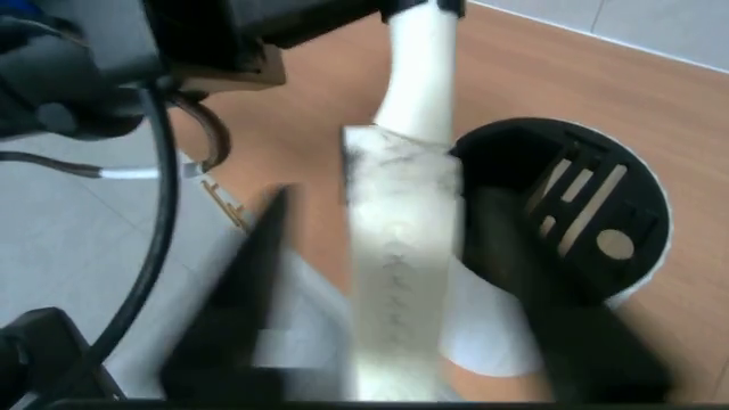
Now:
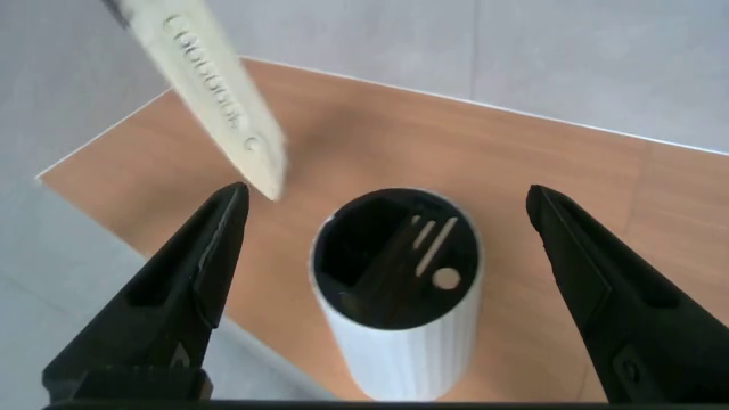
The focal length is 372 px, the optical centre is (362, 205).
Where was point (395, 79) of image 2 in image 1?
out of view
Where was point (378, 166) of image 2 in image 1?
[469, 99]
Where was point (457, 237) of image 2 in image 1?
[633, 188]
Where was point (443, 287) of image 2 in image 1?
[614, 251]
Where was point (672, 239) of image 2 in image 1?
out of view
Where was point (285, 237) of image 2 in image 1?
hidden
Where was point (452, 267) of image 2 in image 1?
[626, 226]
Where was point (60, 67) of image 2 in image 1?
out of view
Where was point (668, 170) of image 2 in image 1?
out of view
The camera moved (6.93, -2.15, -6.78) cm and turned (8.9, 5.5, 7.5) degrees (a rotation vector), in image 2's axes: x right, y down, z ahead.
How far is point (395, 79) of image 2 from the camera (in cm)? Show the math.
In image 1: out of view, so can't triangulate
Estimated depth ≈ 83.3 cm
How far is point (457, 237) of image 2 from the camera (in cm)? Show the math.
In image 1: (633, 188)
Lens distortion: small
With the camera's turn undone = (633, 188) rotated by (-8.9, -5.5, -7.5) degrees = (581, 214)
Shift in x = 581 - 457 = 124 px
Pixels from centre = 581 - 362 = 219 px
Depth = (focal length · move right - pixels from centre · move ahead) / shift = (372 · 6.93 - 219 · (-6.78)) / 124 = (2577.96 - (-1484.82)) / 124 = 4062.78 / 124 = 32.8 cm
